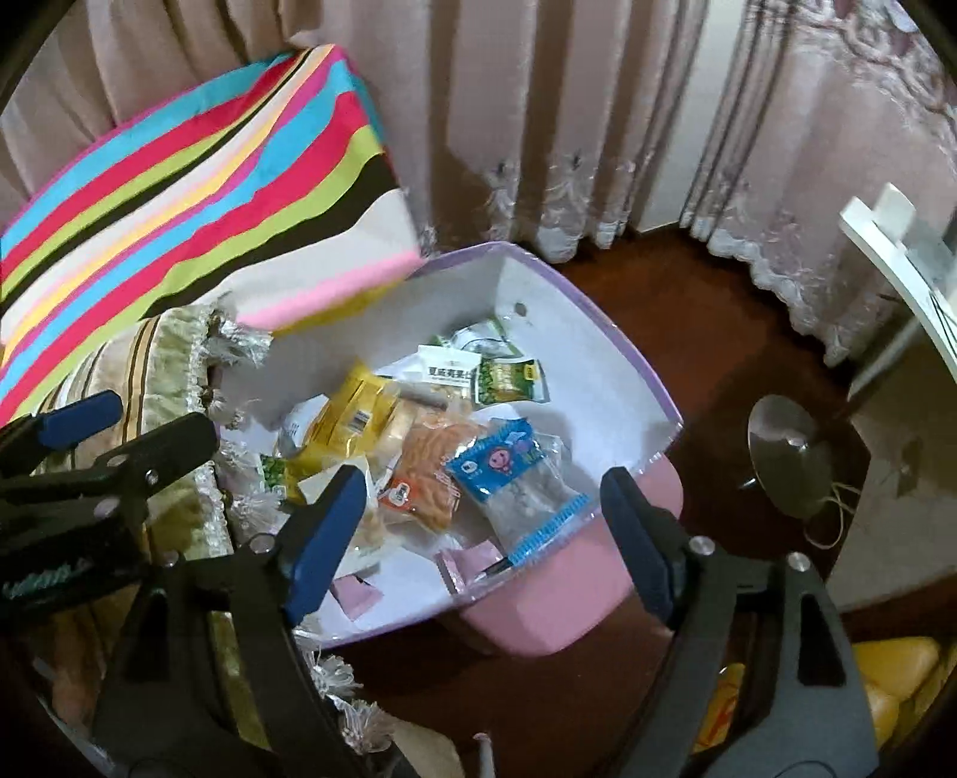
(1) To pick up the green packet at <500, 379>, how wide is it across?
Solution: 0.046 metres
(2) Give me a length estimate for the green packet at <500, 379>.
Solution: 0.075 metres
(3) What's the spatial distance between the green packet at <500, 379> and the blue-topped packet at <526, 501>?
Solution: 0.139 metres
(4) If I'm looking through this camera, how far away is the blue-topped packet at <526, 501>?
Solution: 0.289 metres
